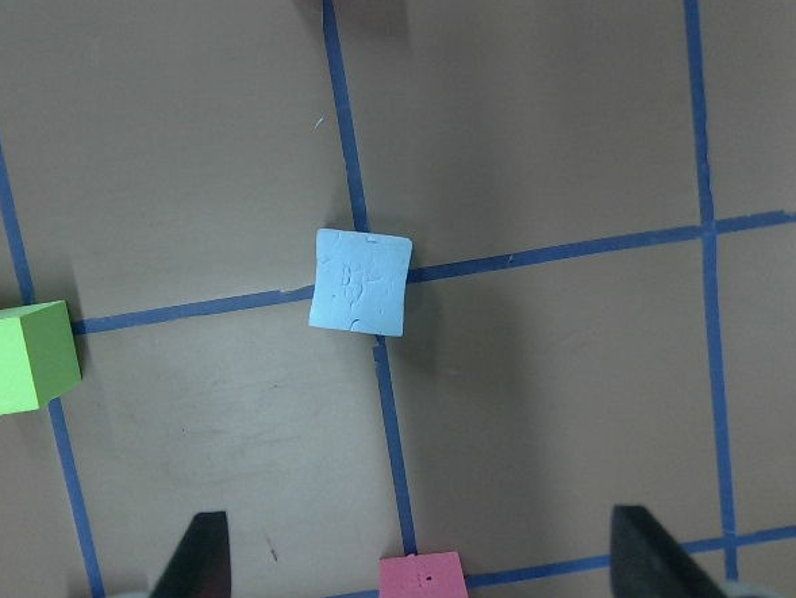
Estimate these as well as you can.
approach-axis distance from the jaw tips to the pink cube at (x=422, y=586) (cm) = 26.4
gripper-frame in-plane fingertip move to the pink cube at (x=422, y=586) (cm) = right: 2.4, then down: 17.7
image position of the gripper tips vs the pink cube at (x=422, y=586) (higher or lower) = higher
